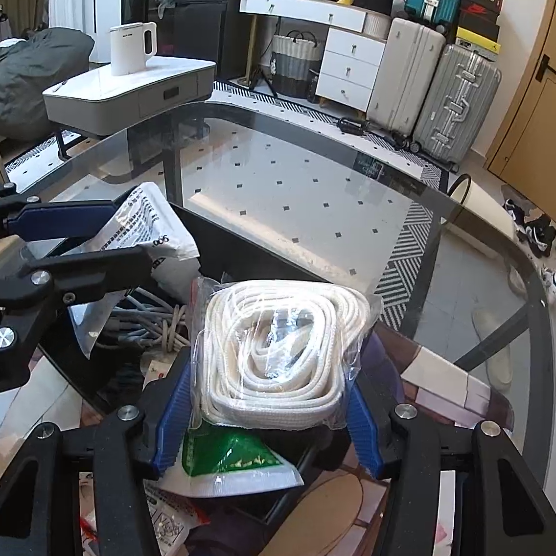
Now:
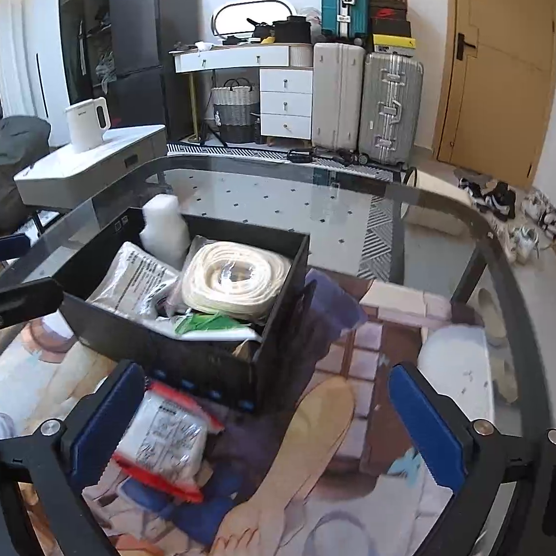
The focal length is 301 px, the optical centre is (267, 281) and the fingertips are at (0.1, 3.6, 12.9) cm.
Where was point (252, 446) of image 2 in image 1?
[240, 536]
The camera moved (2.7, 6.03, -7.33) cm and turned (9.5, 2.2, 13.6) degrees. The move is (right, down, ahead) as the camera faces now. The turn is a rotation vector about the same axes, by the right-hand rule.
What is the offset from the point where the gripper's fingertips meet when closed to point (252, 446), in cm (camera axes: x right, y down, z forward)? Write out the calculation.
Match in image 1: (240, 536)
Lens distortion: too large to triangulate
Estimated depth ≈ 17.5 cm
Right of the camera ≈ -1.0 cm
Down from the camera ≈ 10.8 cm
Offset = (right, down, depth) - fingertips = (-1.0, 10.8, 17.5) - (0.1, 3.6, 12.9) = (-1.1, 7.2, 4.6) cm
Is that point where the fingertips would close? no
